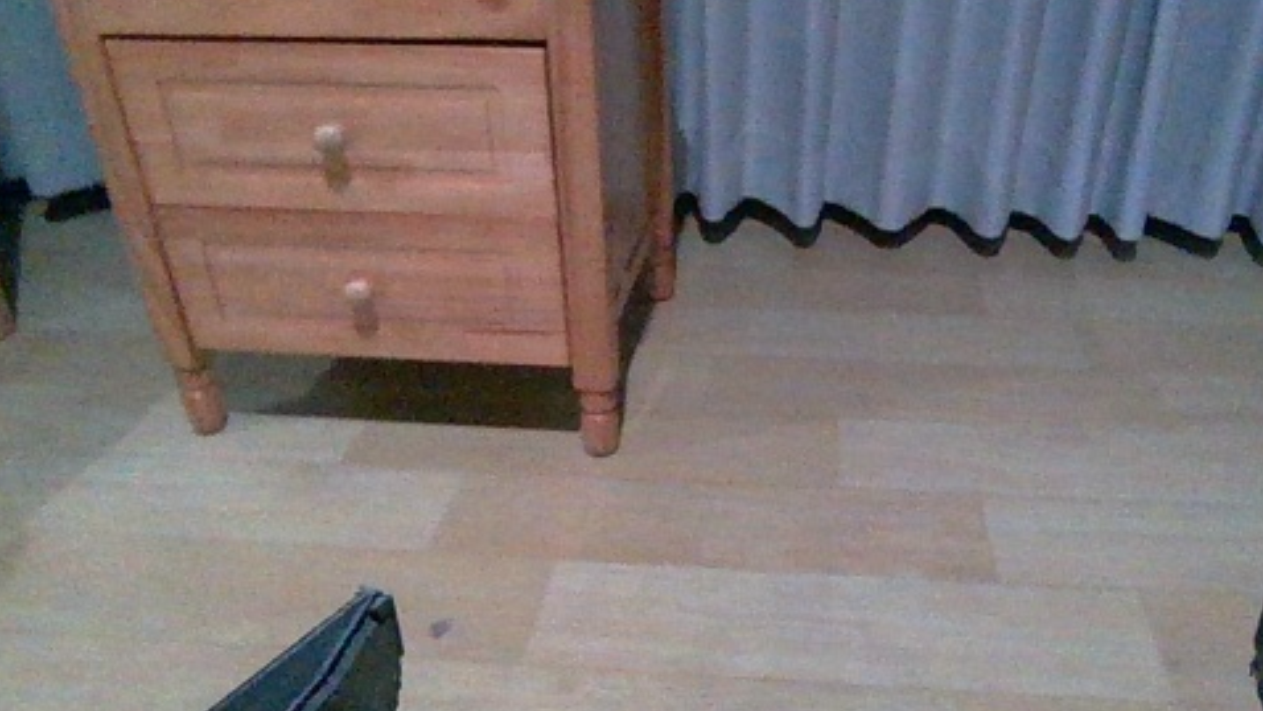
Is the width of the drawer at [291, 125] larger than 90 mm?
yes

how far and which way, in camera directions (left/right, up/down, forward/back), is the drawer at [291, 125] from the nightstand at [379, 117]? In millimetres, please. Positive means right and down and forward.
-77, +4, +8

